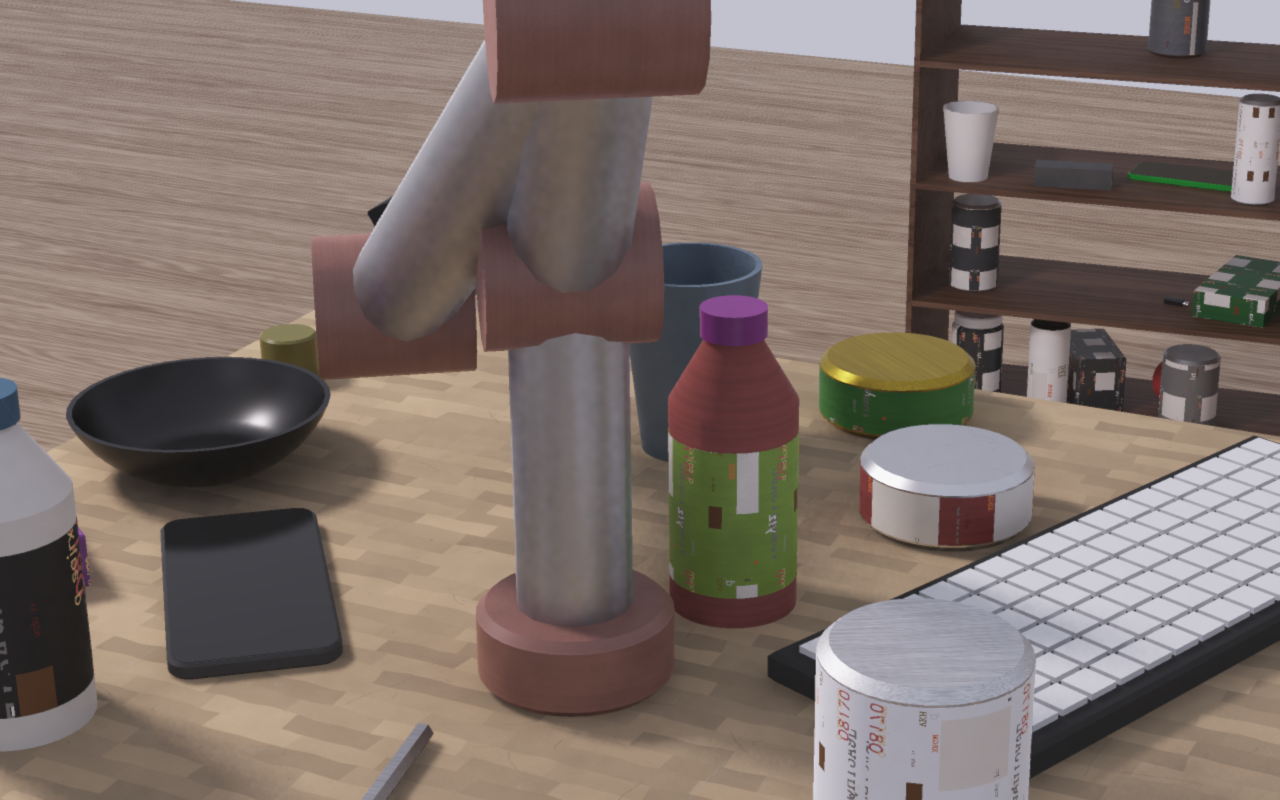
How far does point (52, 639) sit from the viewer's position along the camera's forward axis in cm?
91.8

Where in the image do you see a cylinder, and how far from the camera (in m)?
(291,345), 1.296 m

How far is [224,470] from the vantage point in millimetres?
1145

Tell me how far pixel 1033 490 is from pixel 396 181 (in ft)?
12.446

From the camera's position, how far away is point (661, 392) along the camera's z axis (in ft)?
3.871

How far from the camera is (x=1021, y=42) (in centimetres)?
299.9

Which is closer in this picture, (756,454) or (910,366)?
(756,454)

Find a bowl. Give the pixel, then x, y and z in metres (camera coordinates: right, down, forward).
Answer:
(199, 418), at (-0.241, 0.010, 1.240)

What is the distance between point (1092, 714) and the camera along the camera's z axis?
914 millimetres

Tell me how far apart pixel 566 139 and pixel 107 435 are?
0.495 meters

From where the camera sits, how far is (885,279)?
415.6 cm

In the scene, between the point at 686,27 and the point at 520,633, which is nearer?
the point at 686,27

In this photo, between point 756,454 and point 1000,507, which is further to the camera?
point 1000,507

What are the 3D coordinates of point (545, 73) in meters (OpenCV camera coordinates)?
(-0.031, -0.107, 0.743)

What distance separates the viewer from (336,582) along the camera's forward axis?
3.502ft

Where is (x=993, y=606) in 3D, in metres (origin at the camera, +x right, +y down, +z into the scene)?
(0.156, 0.091, 0.998)

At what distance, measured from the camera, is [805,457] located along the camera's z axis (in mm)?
1201

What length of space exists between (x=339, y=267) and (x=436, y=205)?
127 millimetres

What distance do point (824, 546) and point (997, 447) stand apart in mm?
102
